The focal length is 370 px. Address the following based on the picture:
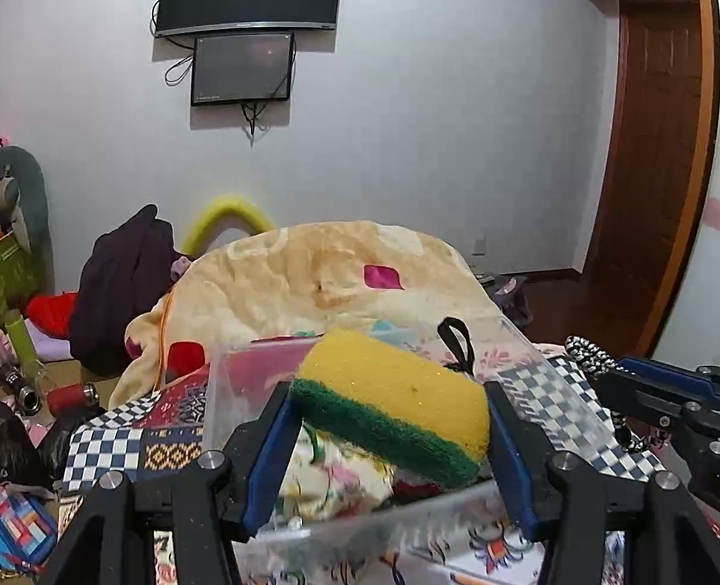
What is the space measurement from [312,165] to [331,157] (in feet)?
0.29

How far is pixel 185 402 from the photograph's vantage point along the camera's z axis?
0.38 meters

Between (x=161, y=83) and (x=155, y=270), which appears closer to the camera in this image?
(x=155, y=270)

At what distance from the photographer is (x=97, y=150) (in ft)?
3.81

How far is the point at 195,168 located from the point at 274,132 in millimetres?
361

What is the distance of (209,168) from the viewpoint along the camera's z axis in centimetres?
137.0

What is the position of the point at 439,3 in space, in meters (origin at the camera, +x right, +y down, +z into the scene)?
(0.332, -1.337, 1.259)

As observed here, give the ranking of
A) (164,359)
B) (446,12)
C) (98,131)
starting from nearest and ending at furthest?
(164,359) → (98,131) → (446,12)

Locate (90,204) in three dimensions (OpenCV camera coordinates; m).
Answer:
(-1.193, -0.384, 1.244)

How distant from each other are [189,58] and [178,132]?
31.5 cm

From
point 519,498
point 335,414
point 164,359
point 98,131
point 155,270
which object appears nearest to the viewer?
point 519,498

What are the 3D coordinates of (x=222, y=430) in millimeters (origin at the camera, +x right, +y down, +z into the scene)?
(-93, 91, 219)

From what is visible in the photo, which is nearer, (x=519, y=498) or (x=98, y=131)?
(x=519, y=498)

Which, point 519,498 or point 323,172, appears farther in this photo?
point 323,172

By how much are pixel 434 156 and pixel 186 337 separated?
1.42 m

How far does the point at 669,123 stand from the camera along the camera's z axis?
1281 millimetres

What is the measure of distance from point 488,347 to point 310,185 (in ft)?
4.43

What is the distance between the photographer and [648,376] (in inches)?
4.98

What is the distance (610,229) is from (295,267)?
2063 mm

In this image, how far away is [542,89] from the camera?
1.59m

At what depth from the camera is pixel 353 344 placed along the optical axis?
0.11 m

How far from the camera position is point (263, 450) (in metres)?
0.08

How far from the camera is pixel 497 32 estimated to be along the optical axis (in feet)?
4.55
